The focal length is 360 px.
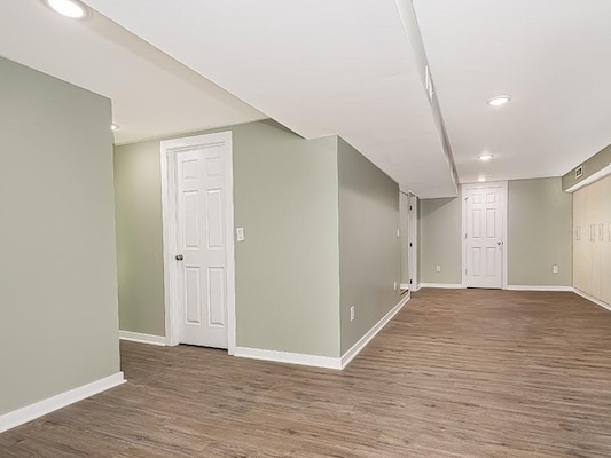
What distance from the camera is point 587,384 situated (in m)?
2.56

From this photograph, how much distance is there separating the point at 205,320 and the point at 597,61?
3874mm

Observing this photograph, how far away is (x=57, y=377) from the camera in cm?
252

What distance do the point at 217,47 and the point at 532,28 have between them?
5.26 feet

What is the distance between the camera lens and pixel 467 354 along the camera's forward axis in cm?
334

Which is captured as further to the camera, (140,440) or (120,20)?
(140,440)

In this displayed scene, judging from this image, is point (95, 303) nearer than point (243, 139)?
Yes

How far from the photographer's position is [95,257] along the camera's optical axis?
9.26 feet

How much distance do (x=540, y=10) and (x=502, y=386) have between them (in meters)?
2.45

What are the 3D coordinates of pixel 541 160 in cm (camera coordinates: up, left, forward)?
(103, -357, 520)

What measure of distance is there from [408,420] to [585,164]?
5.28 meters

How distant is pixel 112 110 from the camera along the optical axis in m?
3.18

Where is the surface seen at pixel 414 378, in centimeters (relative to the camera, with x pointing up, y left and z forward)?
(-122, -89, 283)

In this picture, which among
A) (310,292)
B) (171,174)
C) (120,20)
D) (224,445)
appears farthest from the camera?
(171,174)

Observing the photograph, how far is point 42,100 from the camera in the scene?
2534 mm

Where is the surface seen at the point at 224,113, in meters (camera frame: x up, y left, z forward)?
(1.01, 0.71, 3.24)

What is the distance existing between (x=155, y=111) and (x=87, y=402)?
2.32 metres

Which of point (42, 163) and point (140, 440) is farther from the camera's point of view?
point (42, 163)

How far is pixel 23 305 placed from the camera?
2.37 m

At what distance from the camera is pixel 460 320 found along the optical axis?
471 cm

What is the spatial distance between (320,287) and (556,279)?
593cm

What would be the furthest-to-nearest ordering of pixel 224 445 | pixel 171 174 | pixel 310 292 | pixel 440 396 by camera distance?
pixel 171 174
pixel 310 292
pixel 440 396
pixel 224 445

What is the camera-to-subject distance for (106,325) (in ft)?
9.40
